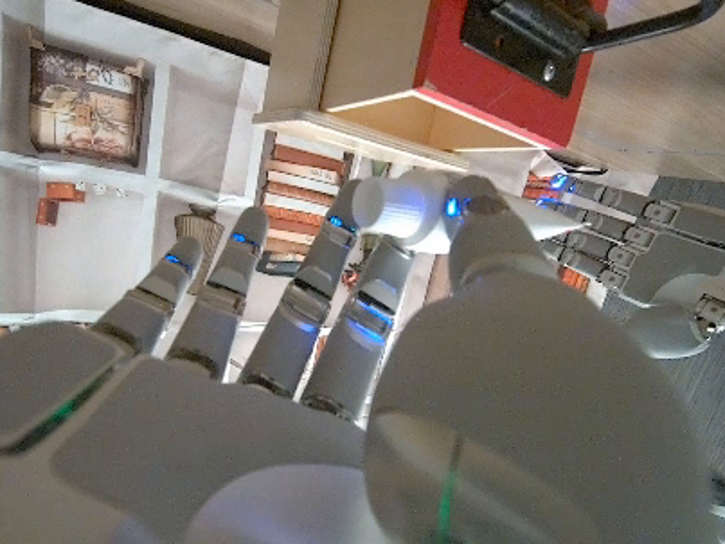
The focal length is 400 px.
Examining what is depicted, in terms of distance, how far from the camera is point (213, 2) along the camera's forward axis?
0.429 meters

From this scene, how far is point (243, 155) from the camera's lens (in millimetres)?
595

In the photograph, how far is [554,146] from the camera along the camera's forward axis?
24.9 cm

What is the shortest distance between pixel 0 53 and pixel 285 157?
0.369 m

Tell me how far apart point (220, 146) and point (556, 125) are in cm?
47.3

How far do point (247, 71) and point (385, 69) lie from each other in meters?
0.423

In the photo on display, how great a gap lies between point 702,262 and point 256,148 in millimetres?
527

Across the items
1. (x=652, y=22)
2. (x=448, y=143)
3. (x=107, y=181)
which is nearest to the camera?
(x=652, y=22)

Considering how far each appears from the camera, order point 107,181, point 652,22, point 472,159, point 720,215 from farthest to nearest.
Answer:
point 472,159
point 107,181
point 720,215
point 652,22

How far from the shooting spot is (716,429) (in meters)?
1.716

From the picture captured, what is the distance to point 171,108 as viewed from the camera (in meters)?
0.540

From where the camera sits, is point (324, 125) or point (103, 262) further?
point (103, 262)

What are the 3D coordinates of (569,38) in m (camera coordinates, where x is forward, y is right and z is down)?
(0.216, 0.100, -0.106)

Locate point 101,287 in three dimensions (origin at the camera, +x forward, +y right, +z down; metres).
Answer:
(0.557, -0.395, 0.021)

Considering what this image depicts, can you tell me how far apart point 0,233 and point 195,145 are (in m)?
0.273

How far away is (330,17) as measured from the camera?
26.1 centimetres

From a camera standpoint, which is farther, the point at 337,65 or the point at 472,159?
the point at 472,159

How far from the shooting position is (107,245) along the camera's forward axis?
54.8 centimetres

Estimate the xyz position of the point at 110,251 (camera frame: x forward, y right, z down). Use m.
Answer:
(0.553, -0.376, -0.029)

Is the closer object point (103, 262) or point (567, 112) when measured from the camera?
point (567, 112)

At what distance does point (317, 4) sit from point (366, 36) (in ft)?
0.210

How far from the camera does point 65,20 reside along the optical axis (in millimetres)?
450

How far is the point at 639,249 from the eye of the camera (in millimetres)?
395
